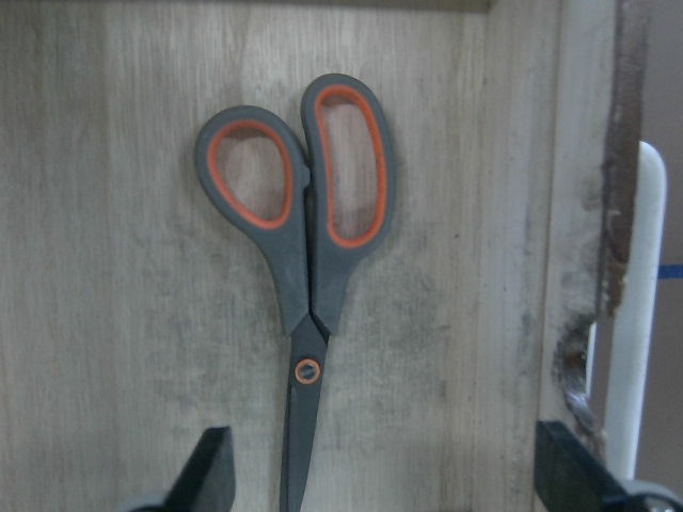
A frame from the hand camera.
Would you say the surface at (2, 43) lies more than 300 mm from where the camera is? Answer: Nope
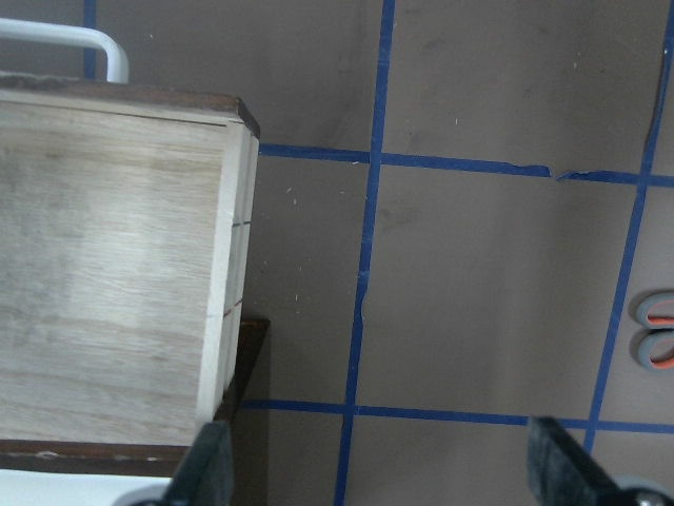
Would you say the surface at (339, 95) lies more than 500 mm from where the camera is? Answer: Nope
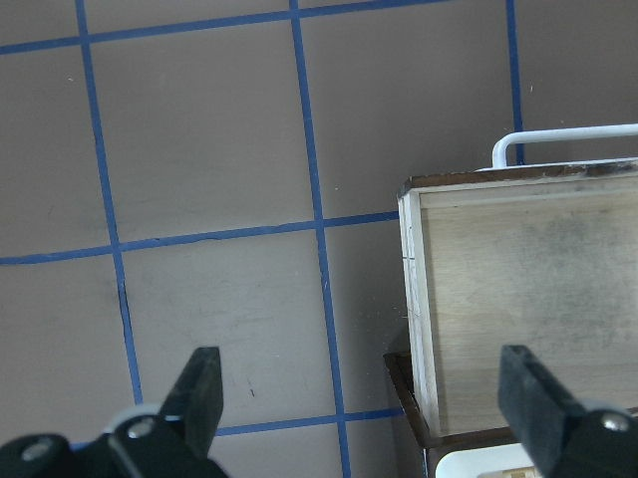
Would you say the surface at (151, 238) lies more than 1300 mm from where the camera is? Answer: Nope
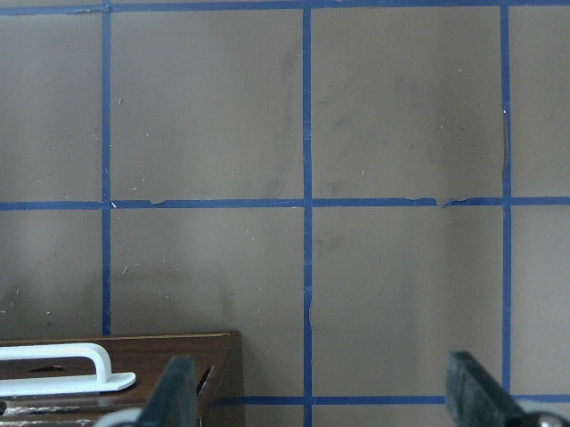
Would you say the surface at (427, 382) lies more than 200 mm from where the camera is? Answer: Yep
